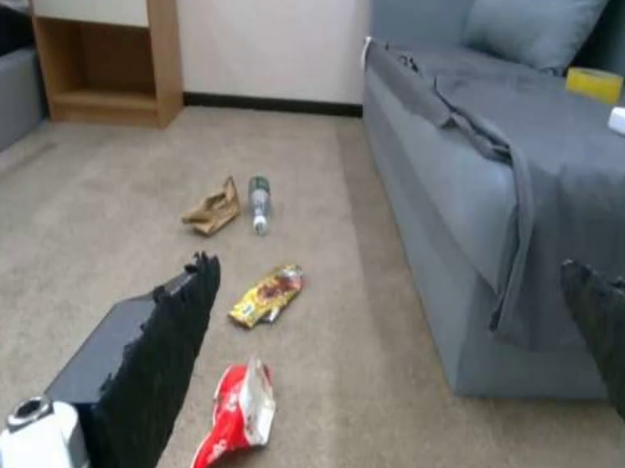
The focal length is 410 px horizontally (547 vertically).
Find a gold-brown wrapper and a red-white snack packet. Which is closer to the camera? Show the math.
Gold-brown wrapper: pixel (269, 294), depth ≈ 80.4 cm
Red-white snack packet: pixel (236, 419), depth ≈ 52.0 cm
Comparison: 52.0 < 80.4
Answer: red-white snack packet
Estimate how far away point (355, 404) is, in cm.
63.6
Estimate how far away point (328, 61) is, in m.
1.855
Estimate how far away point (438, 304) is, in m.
0.734
